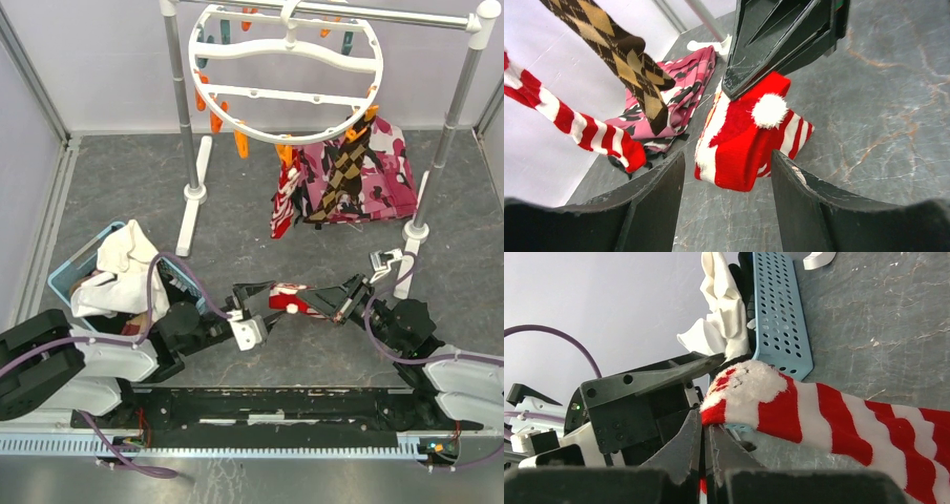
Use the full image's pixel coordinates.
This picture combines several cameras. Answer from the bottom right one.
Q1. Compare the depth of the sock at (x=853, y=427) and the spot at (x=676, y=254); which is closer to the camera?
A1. The sock at (x=853, y=427)

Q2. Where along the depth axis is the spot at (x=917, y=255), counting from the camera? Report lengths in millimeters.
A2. 265 mm

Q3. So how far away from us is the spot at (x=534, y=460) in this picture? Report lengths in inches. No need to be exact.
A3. 8 in

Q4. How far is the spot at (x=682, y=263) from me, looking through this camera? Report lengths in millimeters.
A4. 747 mm

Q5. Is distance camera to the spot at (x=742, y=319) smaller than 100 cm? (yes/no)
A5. Yes

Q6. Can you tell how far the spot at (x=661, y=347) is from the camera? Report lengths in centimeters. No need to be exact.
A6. 78 cm

